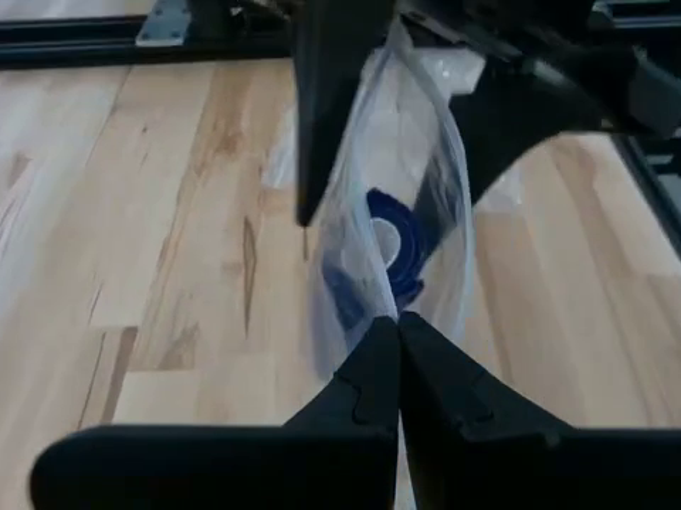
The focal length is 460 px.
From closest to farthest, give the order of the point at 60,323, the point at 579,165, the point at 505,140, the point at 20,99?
the point at 505,140 → the point at 60,323 → the point at 579,165 → the point at 20,99

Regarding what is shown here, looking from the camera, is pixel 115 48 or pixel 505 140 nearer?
pixel 505 140

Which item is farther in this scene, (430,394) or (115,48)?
(115,48)

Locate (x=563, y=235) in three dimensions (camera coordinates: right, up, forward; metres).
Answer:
(0.161, 0.014, 0.325)

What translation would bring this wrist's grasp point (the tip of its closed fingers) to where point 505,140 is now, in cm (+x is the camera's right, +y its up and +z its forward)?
(4.5, 6.1, 5.3)

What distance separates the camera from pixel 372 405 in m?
0.063

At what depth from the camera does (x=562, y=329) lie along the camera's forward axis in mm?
280

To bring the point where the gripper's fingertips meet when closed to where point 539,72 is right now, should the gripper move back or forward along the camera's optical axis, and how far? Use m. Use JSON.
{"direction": "forward", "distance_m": 0.047}

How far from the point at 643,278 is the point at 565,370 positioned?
3.73 inches

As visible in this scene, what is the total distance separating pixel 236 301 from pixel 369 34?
0.701 feet

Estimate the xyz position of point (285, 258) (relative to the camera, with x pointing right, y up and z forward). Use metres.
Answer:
(-0.038, -0.003, 0.327)

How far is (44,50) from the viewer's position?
1.652ft

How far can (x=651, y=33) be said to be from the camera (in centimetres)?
45.8

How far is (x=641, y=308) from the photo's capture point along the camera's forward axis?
285mm

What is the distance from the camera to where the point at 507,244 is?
1.059ft

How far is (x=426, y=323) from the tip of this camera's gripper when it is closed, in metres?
0.014

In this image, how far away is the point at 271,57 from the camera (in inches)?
19.39

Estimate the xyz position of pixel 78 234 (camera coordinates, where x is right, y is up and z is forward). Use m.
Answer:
(-0.197, 0.015, 0.352)

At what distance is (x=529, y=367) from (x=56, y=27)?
0.612m

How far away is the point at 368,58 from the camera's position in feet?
0.440

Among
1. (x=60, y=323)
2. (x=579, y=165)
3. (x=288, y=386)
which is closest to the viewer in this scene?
(x=288, y=386)

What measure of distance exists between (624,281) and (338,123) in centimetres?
25.2

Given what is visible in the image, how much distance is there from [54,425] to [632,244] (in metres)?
0.385

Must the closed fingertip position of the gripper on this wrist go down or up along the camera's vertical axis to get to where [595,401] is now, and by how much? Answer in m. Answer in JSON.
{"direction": "down", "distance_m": 0.062}

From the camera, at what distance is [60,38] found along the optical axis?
526 millimetres

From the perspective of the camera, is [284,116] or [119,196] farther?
[284,116]

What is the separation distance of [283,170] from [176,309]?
0.145m
